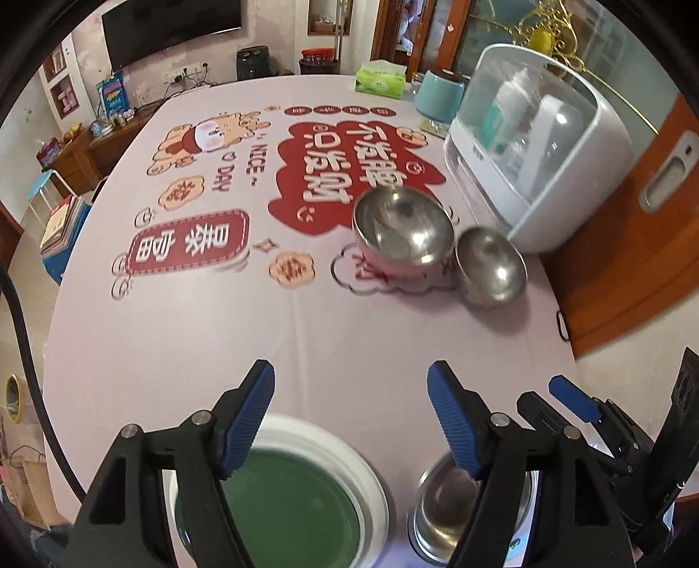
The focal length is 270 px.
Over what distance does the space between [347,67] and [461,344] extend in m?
1.94

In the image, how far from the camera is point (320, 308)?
30.8cm

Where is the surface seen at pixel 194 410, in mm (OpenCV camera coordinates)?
(-168, 124, 241)

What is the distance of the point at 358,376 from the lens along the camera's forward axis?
0.915 feet

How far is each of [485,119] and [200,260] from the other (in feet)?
1.62

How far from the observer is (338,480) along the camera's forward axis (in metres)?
0.20

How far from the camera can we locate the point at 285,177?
1.307ft

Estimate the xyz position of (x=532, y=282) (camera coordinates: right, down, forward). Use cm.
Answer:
(29.4, -2.3, 35.8)

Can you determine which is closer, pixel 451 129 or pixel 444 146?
pixel 451 129

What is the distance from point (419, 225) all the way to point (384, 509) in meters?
0.32

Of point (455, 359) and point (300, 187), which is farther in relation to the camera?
point (300, 187)

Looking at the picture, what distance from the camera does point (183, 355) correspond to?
266 mm

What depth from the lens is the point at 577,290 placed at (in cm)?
31.7

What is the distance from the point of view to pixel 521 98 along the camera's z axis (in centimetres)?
24.8

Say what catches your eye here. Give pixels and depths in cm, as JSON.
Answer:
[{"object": "white cabinet", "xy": [538, 149], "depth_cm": 22.7}, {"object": "pink bowl", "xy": [404, 232], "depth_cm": 32.2}, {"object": "green plate", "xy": [293, 511], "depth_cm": 19.0}]

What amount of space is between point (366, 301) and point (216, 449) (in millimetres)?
263

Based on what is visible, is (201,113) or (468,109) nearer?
(468,109)

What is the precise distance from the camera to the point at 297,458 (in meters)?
0.21
